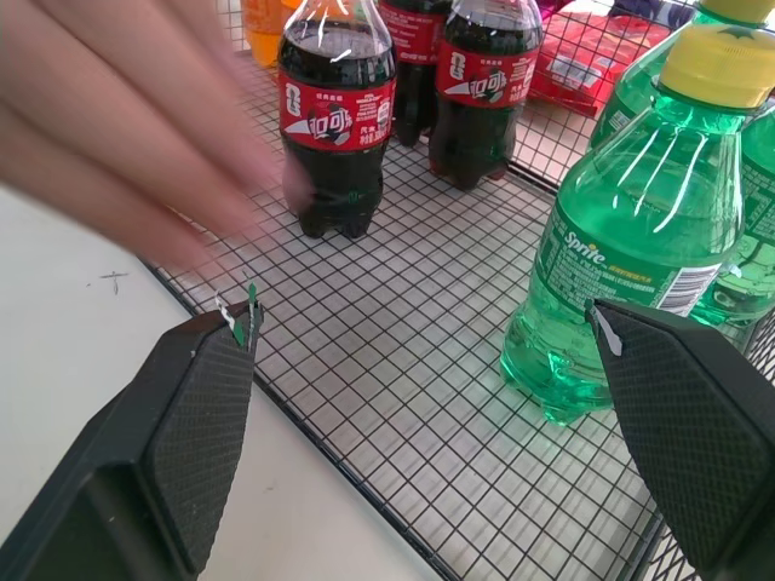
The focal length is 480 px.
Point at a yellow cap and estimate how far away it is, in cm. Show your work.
Position in the image: (723, 63)
Opposite edges: (713, 104), (726, 24)
Apparent size = sqrt((726 - 713)^2 + (104 - 24)^2) = 81 px
True size: about 2.2 cm
Distance from the camera = focal length * true size / apparent size = 480 * 2.2 / 81 = 13.0 cm
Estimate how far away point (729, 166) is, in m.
0.14
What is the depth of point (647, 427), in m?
0.08
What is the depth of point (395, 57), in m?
0.25
